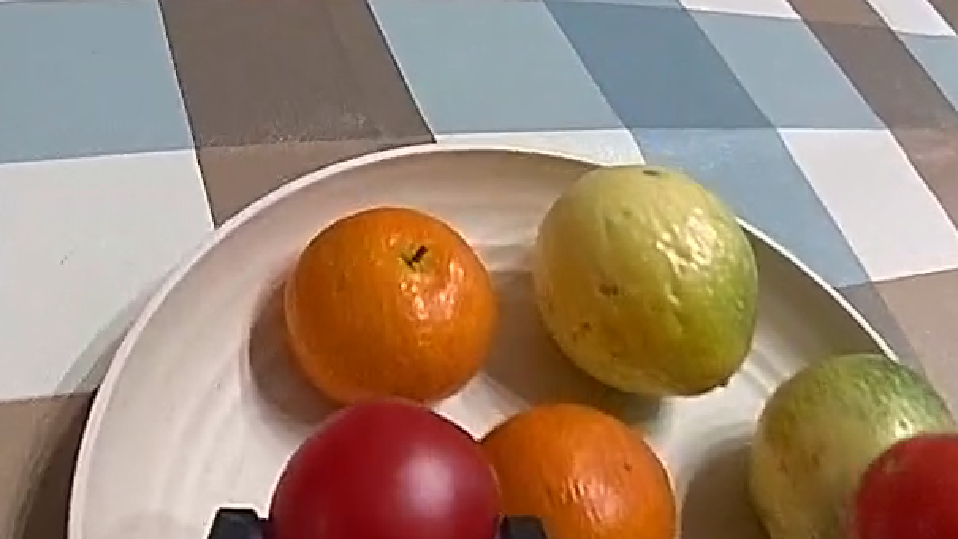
Sorting the red tomato @ x=383, y=509 and the green fruit @ x=646, y=273 by pixel row counted from the top, largest first, which ends up first in the list: the red tomato @ x=383, y=509 or the green fruit @ x=646, y=273?
Answer: The red tomato.
If this photo were converted to a disparity image with closer points shown lighter, which would be lighter, the red tomato @ x=383, y=509 or the green fruit @ x=646, y=273?
Answer: The red tomato.
If the red tomato @ x=383, y=509 drifted to the right in the image, would it gain clearance from the green fruit @ x=646, y=273?
Answer: No.
Which way could the red tomato @ x=383, y=509 slide in the image and risk hitting the green fruit @ x=646, y=273, left or right?
Answer: Right.
